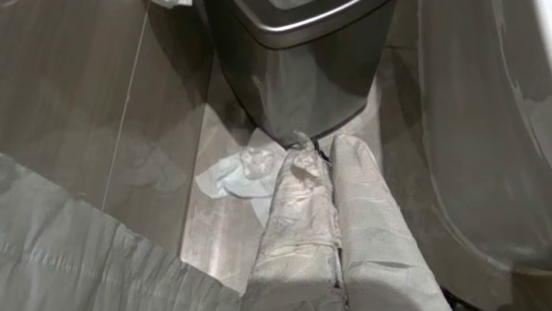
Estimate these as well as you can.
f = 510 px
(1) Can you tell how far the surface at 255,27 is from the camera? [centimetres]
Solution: The depth is 48.5 cm.
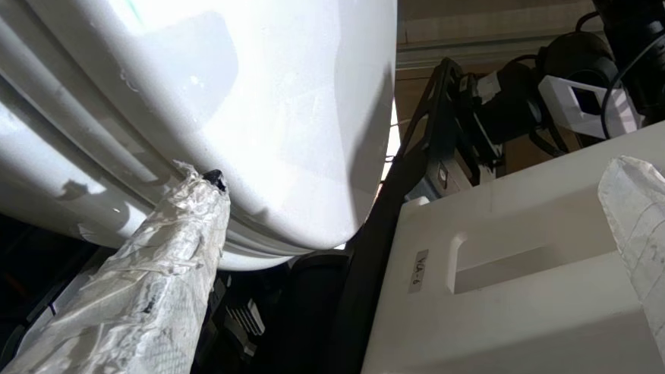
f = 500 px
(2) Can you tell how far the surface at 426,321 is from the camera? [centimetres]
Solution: The depth is 29.4 cm.
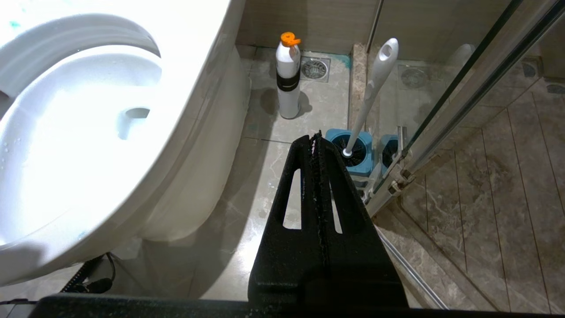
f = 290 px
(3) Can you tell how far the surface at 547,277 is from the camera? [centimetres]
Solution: The depth is 60.3 cm.
